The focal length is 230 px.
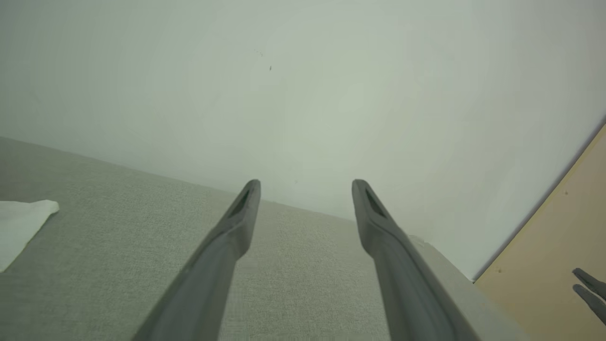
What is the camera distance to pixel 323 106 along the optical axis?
0.583 meters

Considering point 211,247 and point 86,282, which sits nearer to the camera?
point 211,247

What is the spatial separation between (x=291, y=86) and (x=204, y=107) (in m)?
0.201

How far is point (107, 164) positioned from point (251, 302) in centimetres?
31.1

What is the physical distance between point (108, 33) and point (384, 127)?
65.5 cm

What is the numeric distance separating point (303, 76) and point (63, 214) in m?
0.475

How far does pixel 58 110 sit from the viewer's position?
1.384 ft

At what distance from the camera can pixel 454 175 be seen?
832 millimetres

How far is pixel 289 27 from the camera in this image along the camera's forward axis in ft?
1.614

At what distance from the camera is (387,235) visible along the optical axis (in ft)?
0.245

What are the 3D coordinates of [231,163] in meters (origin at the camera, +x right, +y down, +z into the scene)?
(-0.173, 0.002, 0.568)

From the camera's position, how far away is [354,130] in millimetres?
638

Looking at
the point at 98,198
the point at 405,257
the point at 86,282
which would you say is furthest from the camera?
the point at 98,198

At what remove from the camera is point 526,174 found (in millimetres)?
989

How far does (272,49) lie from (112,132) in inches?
14.79

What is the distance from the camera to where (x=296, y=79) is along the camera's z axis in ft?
1.766

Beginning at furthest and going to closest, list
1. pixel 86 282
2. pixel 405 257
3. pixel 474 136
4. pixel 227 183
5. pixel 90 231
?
pixel 474 136 → pixel 227 183 → pixel 90 231 → pixel 86 282 → pixel 405 257

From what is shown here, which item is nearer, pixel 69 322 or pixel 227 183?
pixel 69 322

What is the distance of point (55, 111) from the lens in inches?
16.53

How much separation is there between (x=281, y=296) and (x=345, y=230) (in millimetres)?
259

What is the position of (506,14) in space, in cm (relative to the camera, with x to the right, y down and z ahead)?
(59.3, -43.1, 63.5)

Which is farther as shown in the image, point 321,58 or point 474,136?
point 474,136

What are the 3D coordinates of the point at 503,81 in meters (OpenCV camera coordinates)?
(0.660, -0.267, 0.734)
